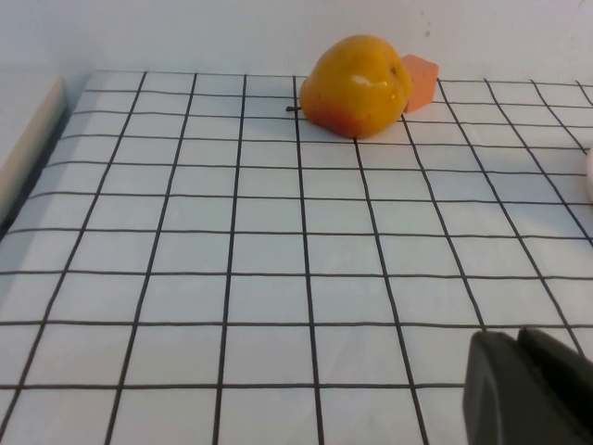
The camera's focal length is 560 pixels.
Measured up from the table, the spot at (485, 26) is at 5.4 centimetres.
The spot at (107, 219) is 0.0 centimetres above the table.
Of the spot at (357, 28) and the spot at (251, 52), the spot at (251, 52) is lower.
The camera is 24.7 centimetres above the table.
